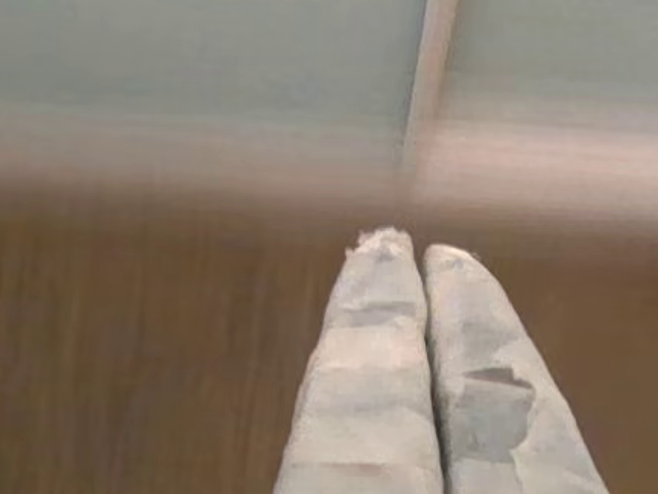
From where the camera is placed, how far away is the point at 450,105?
0.645 metres

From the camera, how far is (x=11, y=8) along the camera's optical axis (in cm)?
58.9

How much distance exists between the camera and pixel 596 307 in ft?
2.602

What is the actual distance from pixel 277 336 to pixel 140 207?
0.514ft

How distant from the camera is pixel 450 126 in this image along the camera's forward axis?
66.8 cm

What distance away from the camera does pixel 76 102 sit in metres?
0.683

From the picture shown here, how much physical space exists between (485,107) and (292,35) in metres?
0.143

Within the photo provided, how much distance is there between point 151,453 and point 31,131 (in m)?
0.254

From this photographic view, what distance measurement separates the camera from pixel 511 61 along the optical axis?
599 millimetres

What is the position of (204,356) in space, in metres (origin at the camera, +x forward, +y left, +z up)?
(0.761, 0.097, -0.086)

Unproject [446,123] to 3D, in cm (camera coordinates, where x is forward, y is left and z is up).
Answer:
(66.4, -7.8, 8.1)

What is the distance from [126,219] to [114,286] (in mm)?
58

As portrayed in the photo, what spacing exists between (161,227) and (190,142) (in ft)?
0.340

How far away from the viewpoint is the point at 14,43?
0.620 meters

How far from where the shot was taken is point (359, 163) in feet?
2.396

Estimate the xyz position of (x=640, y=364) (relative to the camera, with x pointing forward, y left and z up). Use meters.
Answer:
(0.776, -0.249, -0.094)

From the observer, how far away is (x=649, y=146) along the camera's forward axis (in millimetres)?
677

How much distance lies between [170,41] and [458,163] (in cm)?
22.8
